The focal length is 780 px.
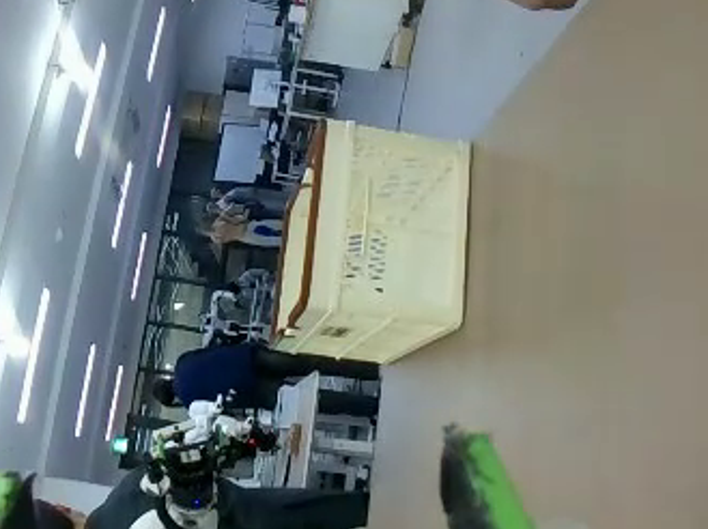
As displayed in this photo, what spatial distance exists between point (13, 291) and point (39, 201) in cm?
58.7

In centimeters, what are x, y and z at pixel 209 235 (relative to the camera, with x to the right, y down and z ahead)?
(-93.5, -18.9, 500.6)

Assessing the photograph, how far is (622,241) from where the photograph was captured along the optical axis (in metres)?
0.599

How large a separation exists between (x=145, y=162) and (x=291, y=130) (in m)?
0.996

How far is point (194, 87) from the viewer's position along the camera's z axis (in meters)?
5.040

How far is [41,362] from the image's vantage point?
4672mm

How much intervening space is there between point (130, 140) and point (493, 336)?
449.9 cm

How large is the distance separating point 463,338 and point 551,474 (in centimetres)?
31.3

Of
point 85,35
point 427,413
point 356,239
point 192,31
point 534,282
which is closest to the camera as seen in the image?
point 534,282

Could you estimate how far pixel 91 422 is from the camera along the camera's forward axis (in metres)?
4.846

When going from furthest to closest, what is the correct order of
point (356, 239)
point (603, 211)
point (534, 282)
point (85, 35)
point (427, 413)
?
point (85, 35) > point (427, 413) > point (356, 239) > point (534, 282) > point (603, 211)

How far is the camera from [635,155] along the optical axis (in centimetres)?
59.1

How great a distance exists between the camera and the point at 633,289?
0.569 meters

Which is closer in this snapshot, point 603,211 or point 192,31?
point 603,211

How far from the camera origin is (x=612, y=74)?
0.642m

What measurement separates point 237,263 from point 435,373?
413.3 centimetres

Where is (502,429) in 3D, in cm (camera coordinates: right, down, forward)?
(15.5, 16.8, 78.1)

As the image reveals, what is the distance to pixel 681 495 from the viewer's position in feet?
1.508

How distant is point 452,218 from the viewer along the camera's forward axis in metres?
0.976

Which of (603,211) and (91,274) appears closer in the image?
(603,211)

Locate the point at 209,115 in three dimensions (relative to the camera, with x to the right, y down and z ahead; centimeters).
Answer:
(-94.6, -99.5, 504.3)

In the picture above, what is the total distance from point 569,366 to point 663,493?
0.192m

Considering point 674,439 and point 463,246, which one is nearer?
point 674,439
